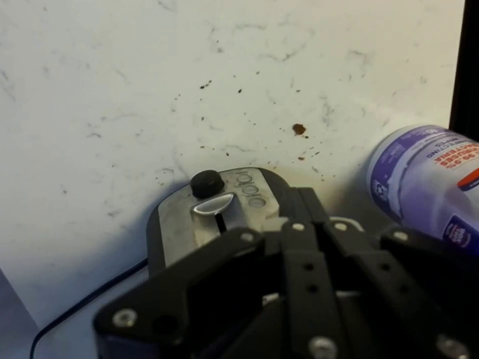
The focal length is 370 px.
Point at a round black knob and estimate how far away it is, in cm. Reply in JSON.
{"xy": [206, 182], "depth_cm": 31.0}
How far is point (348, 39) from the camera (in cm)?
33.1
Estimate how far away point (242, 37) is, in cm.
30.8
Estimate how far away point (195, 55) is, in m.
0.306
